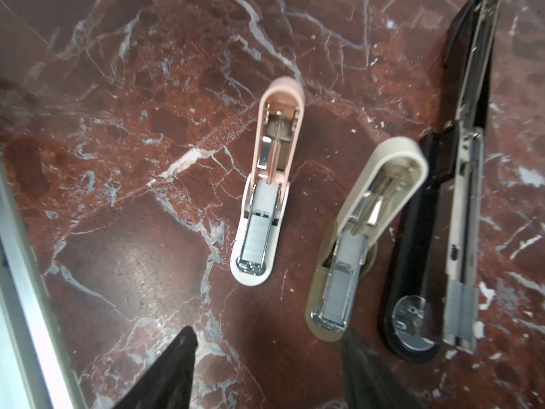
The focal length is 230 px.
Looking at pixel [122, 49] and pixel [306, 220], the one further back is pixel [122, 49].
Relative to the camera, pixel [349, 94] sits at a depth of 0.201m.
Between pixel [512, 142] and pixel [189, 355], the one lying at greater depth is pixel [512, 142].
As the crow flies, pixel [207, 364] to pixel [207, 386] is 0.010m.
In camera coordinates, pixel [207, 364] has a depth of 0.135m.
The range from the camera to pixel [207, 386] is 0.132m.
